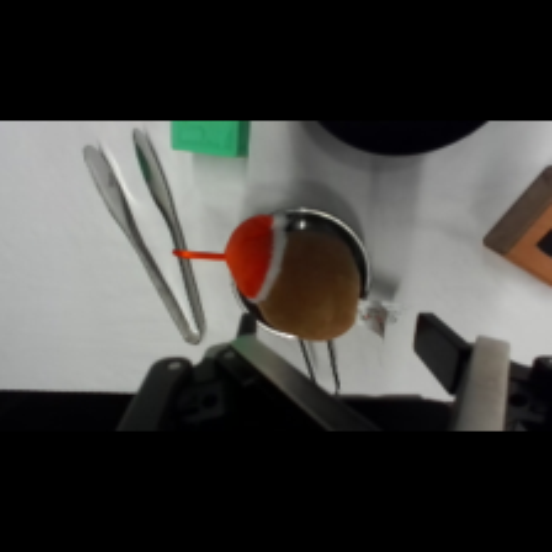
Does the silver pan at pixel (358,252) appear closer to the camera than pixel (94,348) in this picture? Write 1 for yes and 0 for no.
1
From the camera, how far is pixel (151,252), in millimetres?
338
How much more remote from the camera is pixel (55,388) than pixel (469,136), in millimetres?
150
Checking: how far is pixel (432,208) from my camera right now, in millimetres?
296
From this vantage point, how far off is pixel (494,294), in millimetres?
321
